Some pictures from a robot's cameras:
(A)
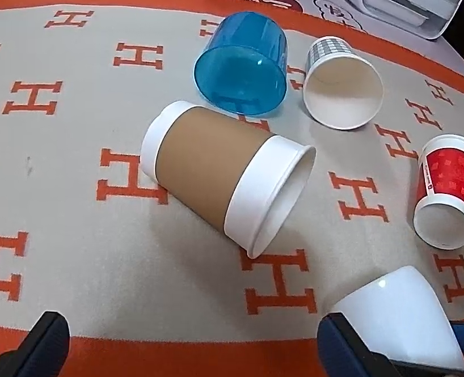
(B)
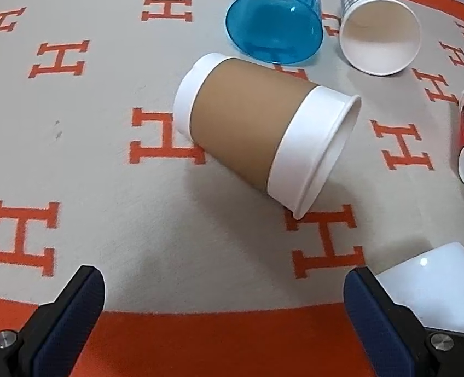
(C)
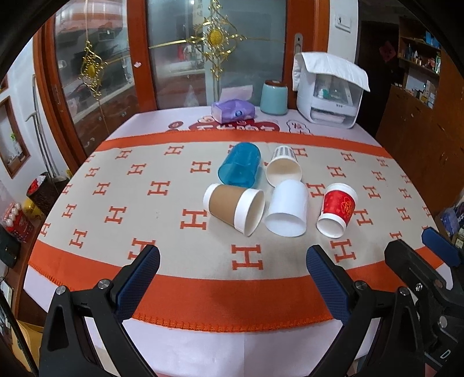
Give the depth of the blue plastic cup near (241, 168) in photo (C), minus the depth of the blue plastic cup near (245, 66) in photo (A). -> 6.8 centimetres
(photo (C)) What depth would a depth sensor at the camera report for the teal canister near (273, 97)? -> 58.9 centimetres
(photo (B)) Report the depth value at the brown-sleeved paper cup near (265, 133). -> 14.5 centimetres
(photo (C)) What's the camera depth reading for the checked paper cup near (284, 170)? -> 33.7 centimetres
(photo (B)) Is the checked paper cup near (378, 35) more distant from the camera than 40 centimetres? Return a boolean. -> false
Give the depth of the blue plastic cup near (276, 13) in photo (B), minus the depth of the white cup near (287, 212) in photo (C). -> -3.3 centimetres
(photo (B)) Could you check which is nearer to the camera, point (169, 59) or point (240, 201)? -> point (240, 201)
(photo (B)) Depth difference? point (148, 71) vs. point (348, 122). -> 5.1 centimetres
